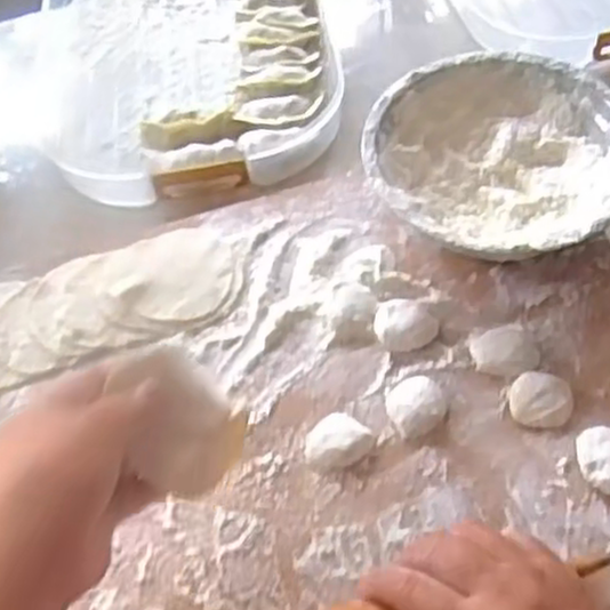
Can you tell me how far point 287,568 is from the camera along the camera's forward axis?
0.426 meters

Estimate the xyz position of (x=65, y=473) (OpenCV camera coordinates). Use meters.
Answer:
(-0.092, 0.065, 0.345)

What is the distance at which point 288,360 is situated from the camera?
49.3 cm

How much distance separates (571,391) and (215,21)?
42.8cm

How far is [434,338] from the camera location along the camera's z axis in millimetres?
488

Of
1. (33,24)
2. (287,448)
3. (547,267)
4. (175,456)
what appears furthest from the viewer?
(33,24)

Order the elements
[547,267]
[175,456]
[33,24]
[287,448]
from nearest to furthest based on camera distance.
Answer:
[175,456], [287,448], [547,267], [33,24]

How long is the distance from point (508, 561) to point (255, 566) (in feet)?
0.415

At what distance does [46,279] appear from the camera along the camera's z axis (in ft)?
1.752

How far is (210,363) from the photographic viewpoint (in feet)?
1.630

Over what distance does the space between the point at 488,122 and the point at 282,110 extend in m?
0.152

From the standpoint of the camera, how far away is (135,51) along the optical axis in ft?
2.267

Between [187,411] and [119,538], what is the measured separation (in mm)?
80

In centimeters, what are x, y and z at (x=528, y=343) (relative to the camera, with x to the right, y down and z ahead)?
(12.5, 2.2, 47.7)

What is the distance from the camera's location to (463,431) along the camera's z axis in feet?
1.498

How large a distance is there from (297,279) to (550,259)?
15.4cm

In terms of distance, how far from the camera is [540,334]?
1.585 ft

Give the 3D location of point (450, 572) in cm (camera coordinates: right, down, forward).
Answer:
(6.2, 11.4, 36.9)

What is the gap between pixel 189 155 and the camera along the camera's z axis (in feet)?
1.927

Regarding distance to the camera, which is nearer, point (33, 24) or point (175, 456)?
point (175, 456)

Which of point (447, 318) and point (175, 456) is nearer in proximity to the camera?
point (175, 456)

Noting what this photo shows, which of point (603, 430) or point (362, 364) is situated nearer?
point (603, 430)

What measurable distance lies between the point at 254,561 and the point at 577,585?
0.154 metres
